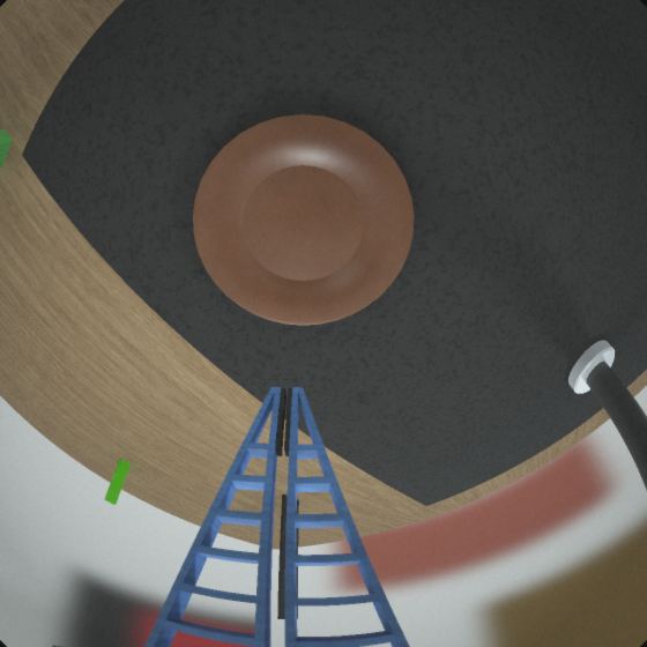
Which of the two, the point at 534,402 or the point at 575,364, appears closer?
the point at 575,364

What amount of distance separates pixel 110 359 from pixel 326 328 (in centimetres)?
185.5

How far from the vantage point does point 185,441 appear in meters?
1.94

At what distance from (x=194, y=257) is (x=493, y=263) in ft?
0.79

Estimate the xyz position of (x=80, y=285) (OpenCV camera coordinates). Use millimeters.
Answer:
(-1359, -210, 1150)

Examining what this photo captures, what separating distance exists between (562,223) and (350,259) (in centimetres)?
20.1

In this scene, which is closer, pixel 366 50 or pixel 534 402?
pixel 366 50

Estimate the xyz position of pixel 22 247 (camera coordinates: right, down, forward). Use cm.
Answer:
(-184.6, -46.4, 96.3)

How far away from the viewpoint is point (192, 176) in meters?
0.16

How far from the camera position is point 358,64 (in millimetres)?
122

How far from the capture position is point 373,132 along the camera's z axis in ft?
0.49

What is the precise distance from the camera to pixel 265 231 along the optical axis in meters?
0.18

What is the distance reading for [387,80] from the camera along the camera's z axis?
12.9cm

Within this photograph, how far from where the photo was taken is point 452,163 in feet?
0.52

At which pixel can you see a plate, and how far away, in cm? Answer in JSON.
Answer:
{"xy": [303, 220], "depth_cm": 17.9}

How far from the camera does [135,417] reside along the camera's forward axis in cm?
178.5

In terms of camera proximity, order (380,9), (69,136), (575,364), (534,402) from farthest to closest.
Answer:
(534,402) → (575,364) → (69,136) → (380,9)

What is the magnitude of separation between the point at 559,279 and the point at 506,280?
0.243 ft
